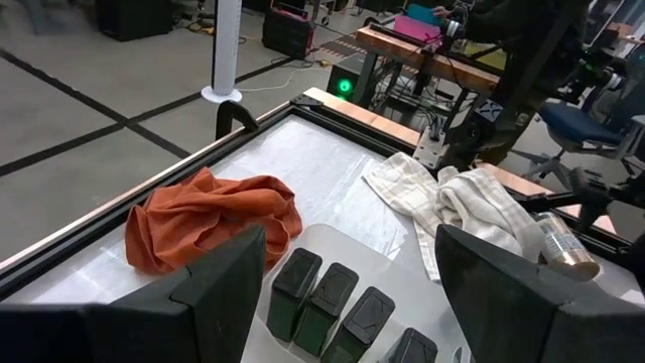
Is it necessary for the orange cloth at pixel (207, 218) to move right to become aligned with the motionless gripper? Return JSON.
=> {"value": true}
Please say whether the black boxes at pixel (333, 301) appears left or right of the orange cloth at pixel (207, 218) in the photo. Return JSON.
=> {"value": "right"}
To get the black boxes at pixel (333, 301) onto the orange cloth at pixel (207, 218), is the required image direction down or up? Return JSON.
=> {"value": "up"}
